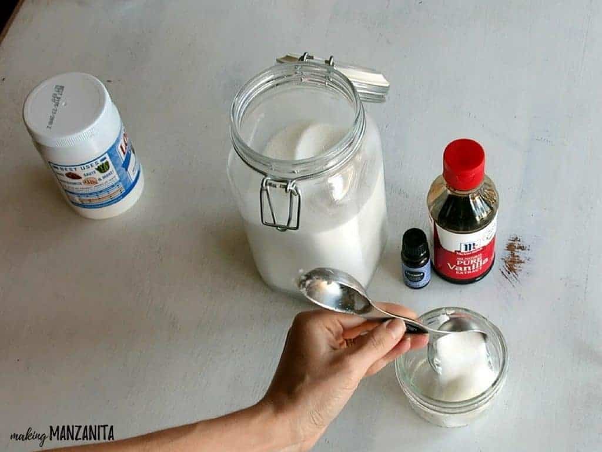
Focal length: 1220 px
Q1. Check whether the width of the red bottle cap near 463,165 is under 1.9 inches. (yes/no)
A1. Yes.

Q2. Check whether the width of the plastic jar white lid near 84,145 is under 7 inches. (yes/no)
A2. Yes.

Q3. Check whether the width of the vanilla extract bottle near 462,215 is under 4 inches. (yes/no)
A3. Yes.

Q4. Check whether the width of the glass jar of sugar near 308,169 is under 10 inches. (yes/no)
A4. Yes.

Q5. How far away from the viewer does the plastic jar white lid near 84,145 sit (inches)? Leave out the unit.
A5. 42

Q6. how long is the glass jar of sugar near 308,169 actually, not in the image
(in inches) Leave out the unit.
A6. 8

